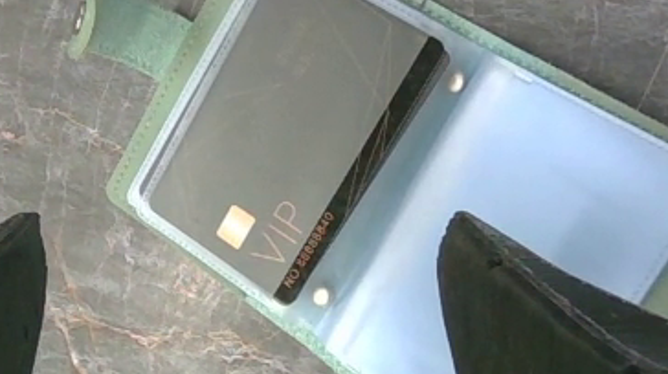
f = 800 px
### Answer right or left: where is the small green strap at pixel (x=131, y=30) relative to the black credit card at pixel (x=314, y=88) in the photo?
left

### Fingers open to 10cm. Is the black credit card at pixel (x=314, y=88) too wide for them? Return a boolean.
false

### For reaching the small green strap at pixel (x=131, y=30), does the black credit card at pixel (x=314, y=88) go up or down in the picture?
up

